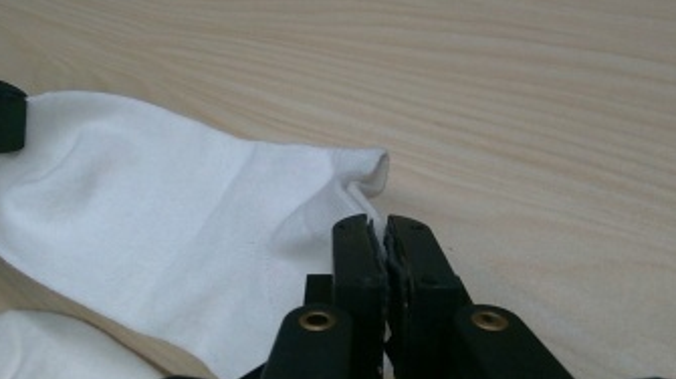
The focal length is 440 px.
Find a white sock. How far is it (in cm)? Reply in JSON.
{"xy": [164, 218], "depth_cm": 17.2}
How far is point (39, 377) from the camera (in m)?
0.171
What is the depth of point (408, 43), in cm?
23.4
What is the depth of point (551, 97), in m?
0.197
